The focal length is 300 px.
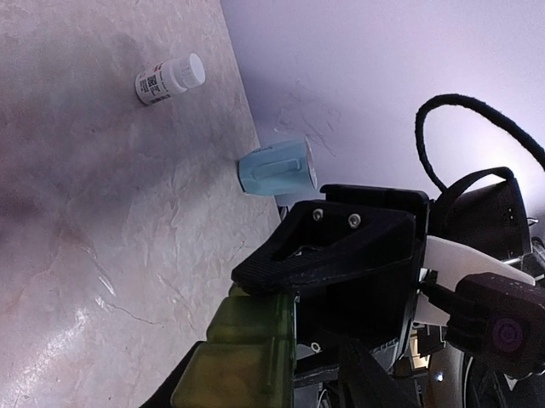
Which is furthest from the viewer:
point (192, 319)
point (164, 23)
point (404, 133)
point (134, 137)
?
point (404, 133)

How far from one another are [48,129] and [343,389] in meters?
0.20

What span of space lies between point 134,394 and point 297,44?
655 mm

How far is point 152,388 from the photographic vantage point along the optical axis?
7.44 inches

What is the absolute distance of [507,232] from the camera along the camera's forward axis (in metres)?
0.16

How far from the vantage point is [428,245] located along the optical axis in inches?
5.84

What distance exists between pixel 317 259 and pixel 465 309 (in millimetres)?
72

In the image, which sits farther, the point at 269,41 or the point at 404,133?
the point at 404,133

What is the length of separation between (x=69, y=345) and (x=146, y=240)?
110mm

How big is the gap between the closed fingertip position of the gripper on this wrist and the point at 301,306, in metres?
0.07

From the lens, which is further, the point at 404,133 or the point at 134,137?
the point at 404,133

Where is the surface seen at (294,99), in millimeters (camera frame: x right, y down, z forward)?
(46, -235, 646)

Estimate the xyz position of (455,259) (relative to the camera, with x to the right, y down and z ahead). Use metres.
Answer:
(0.094, 0.029, 0.135)

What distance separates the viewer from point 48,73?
14.3 cm

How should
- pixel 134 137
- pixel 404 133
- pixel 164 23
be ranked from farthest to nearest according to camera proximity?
1. pixel 404 133
2. pixel 164 23
3. pixel 134 137

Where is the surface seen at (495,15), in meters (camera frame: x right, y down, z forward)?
(0.510, -0.436, 0.461)

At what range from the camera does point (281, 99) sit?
65.0cm

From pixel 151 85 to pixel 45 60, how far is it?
102 millimetres

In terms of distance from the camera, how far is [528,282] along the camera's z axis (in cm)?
9.5

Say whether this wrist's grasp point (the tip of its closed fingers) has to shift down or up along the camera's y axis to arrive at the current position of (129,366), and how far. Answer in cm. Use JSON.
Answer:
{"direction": "down", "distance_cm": 6.4}

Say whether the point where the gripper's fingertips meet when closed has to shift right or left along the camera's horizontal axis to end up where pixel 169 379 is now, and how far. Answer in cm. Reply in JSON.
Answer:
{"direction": "left", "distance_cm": 2.9}

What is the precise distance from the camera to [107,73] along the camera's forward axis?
0.659 ft

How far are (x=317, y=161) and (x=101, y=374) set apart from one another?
24.93 inches

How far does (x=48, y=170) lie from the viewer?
0.469 feet

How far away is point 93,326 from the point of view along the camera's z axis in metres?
0.15

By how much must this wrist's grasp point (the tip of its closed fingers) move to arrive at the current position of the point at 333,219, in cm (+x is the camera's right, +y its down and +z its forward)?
(2.7, -4.4, 4.6)
